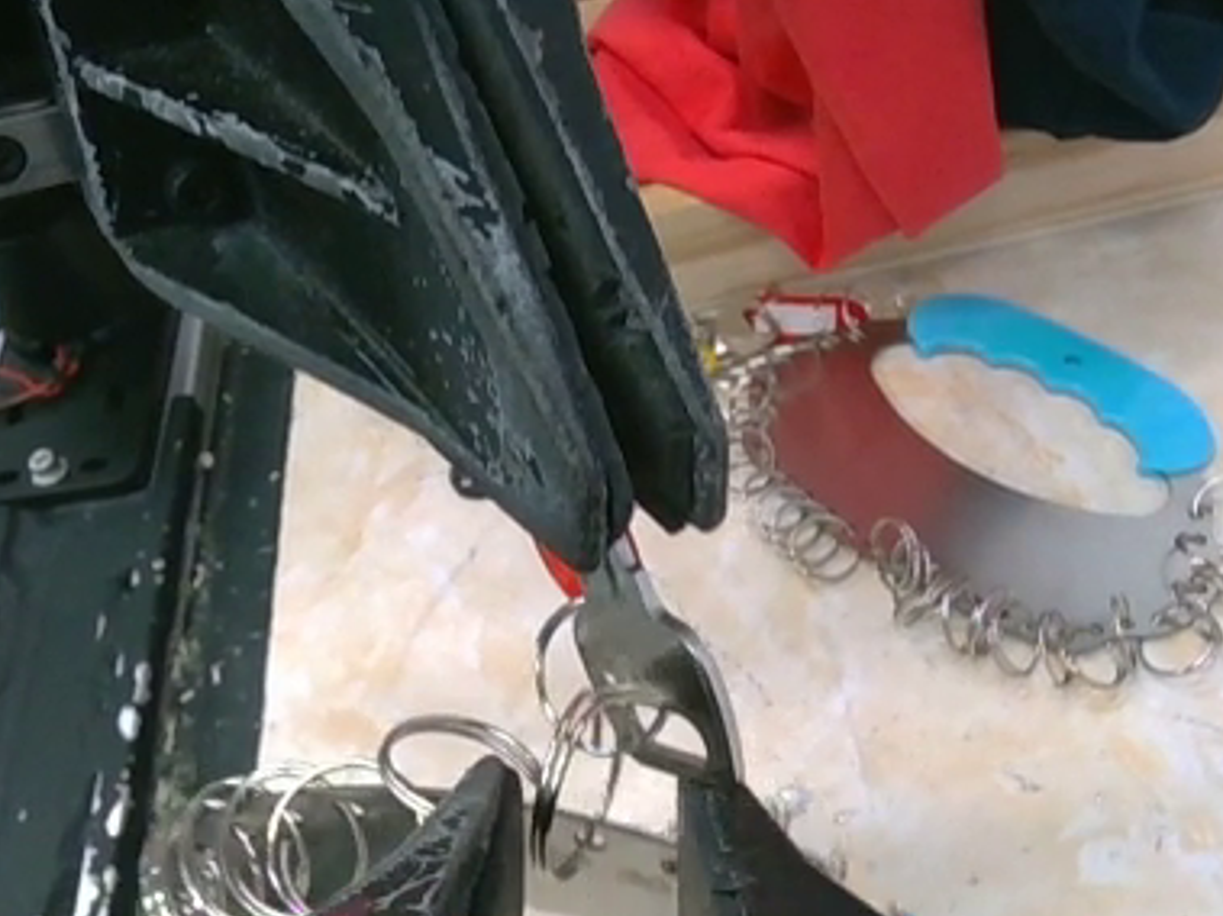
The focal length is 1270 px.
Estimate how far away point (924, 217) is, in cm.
42.3
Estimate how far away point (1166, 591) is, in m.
0.386
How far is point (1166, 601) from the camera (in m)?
0.384
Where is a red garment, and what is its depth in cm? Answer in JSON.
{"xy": [856, 37], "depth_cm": 35.9}
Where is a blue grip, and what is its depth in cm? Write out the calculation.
Location: (1137, 401)
Edges: (923, 302), (1210, 456)
Size in pixels = √((1210 - 923)² + (456 - 302)²) = 326 px
Physical size ≈ 11.5 cm
Distance = focal length × physical size / size in pixels = 1270 × 11.5 / 326 = 44.8 cm
